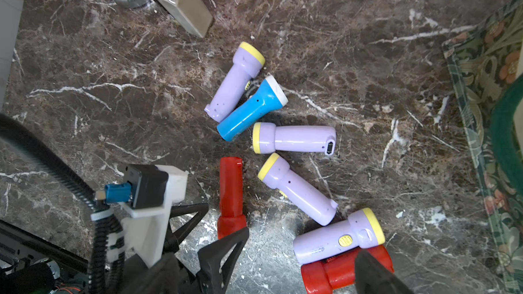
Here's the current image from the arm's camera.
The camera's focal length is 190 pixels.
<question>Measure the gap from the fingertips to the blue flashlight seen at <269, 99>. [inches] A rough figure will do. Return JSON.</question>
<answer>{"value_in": 9}</answer>
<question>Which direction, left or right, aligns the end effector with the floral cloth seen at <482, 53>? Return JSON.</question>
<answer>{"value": "right"}</answer>
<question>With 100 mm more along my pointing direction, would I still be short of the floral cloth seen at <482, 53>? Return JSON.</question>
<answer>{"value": true}</answer>
